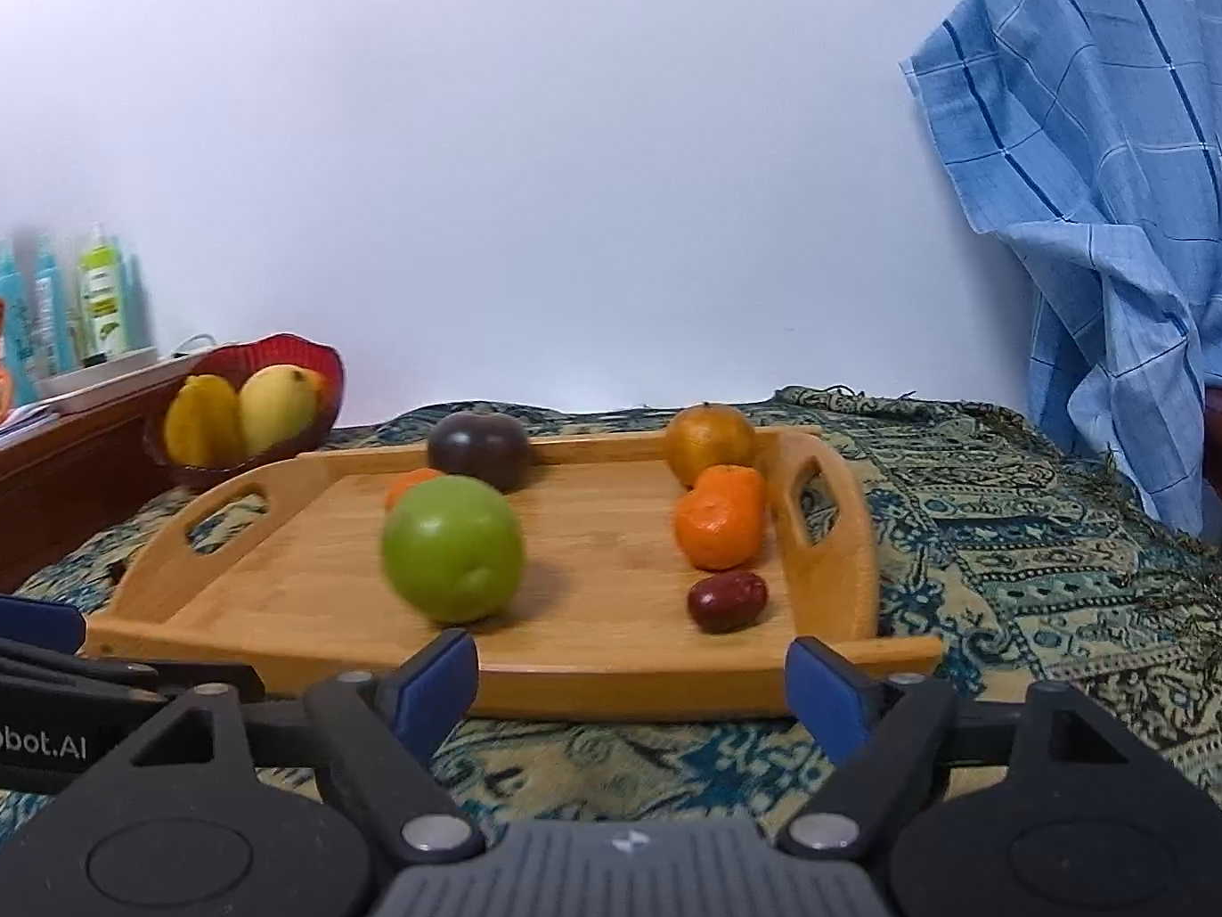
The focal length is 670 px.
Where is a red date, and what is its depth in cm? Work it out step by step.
Pixel: (722, 603)
Endpoints: (689, 611), (767, 591)
Apparent span = sqrt((767 - 689)^2 + (611 - 591)^2) = 81 px
Real span: about 3.0 cm
Distance = focal length * real span / apparent span = 670 * 3.0 / 81 = 24.8 cm
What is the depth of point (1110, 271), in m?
0.435
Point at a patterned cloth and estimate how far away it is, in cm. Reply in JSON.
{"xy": [1024, 554], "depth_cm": 29.6}
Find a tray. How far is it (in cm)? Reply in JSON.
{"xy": [614, 562], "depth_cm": 30.6}
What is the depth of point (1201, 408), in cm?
41.4
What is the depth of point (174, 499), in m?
0.528
